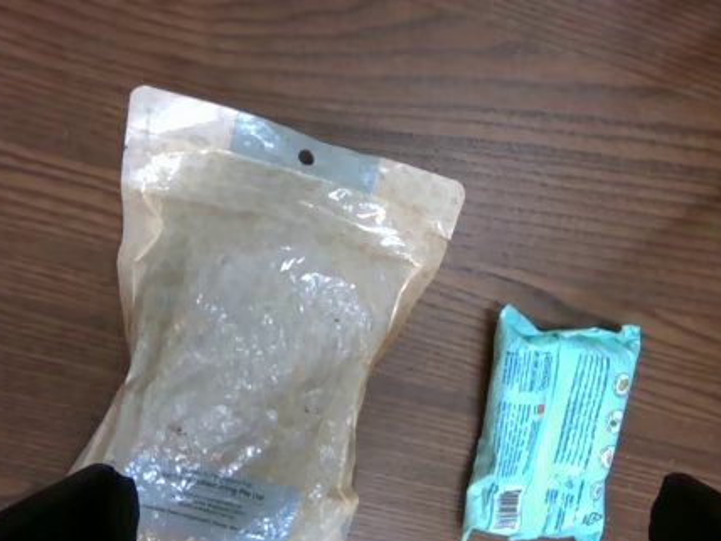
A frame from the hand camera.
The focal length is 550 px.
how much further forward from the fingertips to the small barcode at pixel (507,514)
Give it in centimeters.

about 14.0 centimeters

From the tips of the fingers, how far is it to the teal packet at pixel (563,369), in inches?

about 7.9 inches

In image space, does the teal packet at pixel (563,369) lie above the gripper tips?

yes

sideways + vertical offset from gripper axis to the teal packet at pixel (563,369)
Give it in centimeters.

right: 8.9 centimeters; down: 7.8 centimeters

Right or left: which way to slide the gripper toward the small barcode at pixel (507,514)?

right

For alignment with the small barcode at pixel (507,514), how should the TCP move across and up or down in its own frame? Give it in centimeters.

right: 6.4 centimeters; down: 15.4 centimeters

